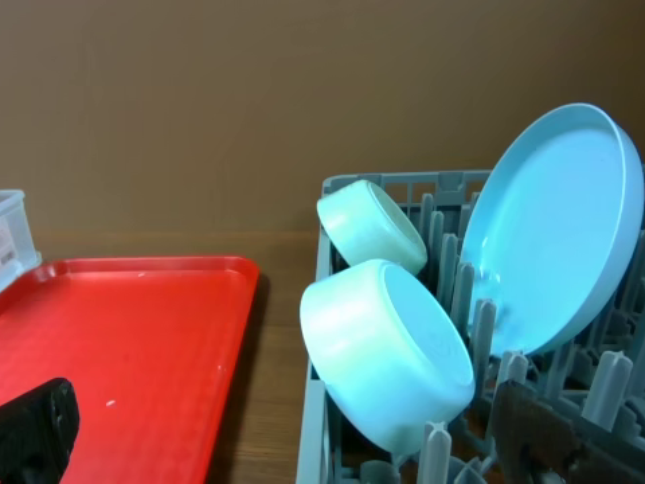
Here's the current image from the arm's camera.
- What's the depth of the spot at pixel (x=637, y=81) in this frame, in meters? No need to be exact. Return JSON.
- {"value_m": 0.53}
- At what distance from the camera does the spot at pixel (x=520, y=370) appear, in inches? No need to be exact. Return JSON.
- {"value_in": 10}
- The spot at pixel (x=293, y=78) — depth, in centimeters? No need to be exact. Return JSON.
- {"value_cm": 55}
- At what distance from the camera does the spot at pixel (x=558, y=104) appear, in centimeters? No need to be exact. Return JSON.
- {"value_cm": 55}
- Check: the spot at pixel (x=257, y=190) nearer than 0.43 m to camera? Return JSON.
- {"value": false}
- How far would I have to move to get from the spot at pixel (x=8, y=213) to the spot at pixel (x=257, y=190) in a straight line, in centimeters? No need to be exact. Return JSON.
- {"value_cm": 31}
